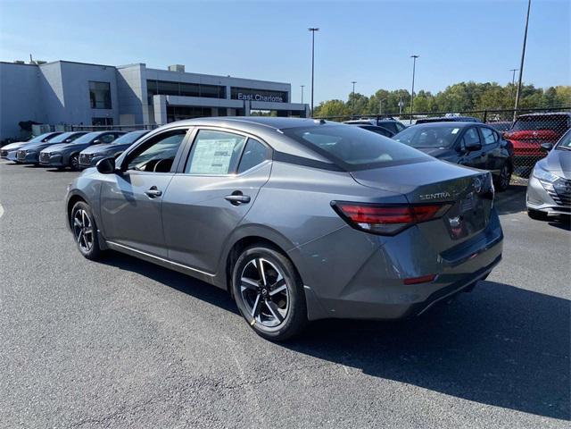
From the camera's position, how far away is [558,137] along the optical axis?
1133 cm

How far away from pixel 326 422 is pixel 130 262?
363cm

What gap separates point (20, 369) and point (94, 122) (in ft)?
161

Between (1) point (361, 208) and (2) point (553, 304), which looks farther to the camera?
(2) point (553, 304)

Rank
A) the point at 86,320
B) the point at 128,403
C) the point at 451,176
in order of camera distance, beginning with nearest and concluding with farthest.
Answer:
1. the point at 128,403
2. the point at 451,176
3. the point at 86,320

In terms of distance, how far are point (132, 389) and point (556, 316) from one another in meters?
3.42

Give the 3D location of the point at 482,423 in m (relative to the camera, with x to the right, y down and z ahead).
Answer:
(1.10, 1.16, 2.49)

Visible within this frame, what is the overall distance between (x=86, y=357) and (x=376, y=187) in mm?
2381

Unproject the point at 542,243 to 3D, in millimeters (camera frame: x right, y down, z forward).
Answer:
(3526, 397, 6105)

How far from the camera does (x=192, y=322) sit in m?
3.78

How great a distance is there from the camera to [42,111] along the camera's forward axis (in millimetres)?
47156

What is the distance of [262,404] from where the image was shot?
105 inches

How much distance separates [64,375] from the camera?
118 inches

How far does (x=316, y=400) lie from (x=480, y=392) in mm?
1024

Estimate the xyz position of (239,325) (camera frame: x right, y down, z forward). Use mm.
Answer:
(-382, 923, 3705)

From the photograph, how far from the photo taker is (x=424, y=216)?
9.32ft

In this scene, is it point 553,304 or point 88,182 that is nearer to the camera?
point 553,304

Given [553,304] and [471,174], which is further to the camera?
[553,304]

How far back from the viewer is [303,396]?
276cm

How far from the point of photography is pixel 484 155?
30.0 feet

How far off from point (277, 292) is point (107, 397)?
1306 mm

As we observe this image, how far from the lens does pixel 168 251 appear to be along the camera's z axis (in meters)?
4.14

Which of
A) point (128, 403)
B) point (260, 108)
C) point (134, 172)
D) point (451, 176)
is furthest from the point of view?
point (260, 108)
